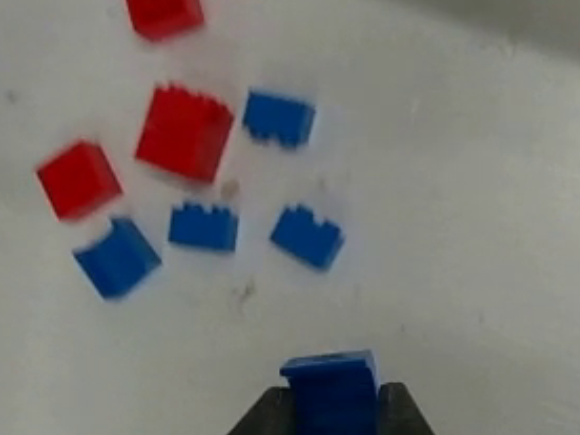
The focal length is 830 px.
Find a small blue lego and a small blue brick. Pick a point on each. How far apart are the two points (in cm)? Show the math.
Small blue lego: at (118, 263), depth ≈ 21.7 cm
Small blue brick: at (198, 225), depth ≈ 21.1 cm
Difference in the image plane ≈ 2.4 cm
Depth difference = 21.7 − 21.1 = 0.6 cm
Distance = √(difference in the image plane² + depth difference²) = √(2.4² + 0.6²) = 2.5 cm
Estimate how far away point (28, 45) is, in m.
0.227
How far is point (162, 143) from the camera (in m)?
0.203
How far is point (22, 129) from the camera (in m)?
0.229
